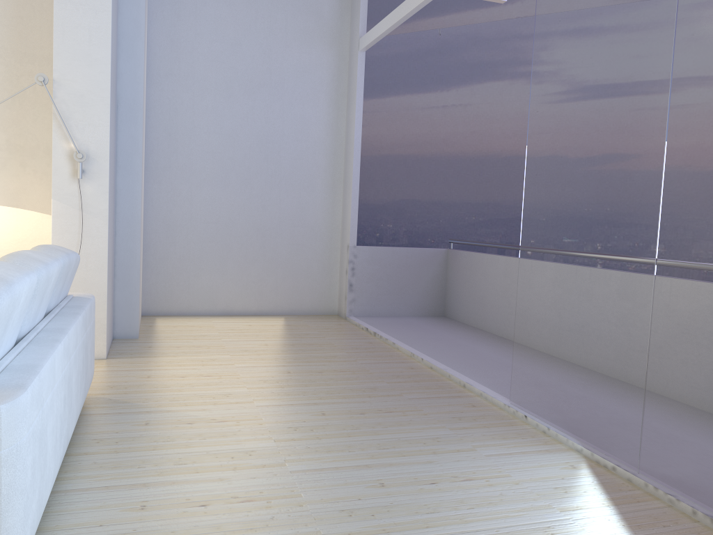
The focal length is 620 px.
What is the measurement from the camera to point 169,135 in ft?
19.9

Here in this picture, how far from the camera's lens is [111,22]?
410 cm

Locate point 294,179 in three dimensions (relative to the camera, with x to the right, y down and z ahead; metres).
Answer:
(-0.65, -0.93, 6.49)

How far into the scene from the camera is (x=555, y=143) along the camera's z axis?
125 inches

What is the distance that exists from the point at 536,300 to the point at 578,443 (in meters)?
0.76

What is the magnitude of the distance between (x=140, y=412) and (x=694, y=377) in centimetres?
256

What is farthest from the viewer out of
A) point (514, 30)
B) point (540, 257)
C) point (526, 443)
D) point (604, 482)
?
point (514, 30)

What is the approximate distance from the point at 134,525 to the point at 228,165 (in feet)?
15.3

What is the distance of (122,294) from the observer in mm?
4956

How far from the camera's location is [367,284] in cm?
649

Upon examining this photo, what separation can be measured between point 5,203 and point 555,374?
407 centimetres

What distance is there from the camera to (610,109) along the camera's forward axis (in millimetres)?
2798

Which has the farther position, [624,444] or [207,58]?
[207,58]

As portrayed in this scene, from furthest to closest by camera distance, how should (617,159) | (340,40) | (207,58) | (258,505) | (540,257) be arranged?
(340,40) > (207,58) > (540,257) > (617,159) > (258,505)

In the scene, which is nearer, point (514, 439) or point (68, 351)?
point (68, 351)

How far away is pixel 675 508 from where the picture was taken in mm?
2356

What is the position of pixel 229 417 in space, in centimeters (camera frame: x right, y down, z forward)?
(-65, 77, 317)

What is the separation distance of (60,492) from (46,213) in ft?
10.0

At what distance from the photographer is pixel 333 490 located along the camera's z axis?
2373 millimetres

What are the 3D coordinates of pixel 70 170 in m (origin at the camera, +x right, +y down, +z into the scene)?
(-1.90, -0.65, 4.11)

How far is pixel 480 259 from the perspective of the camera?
608 centimetres

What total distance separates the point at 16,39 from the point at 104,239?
1733mm

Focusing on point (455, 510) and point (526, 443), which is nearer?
point (455, 510)
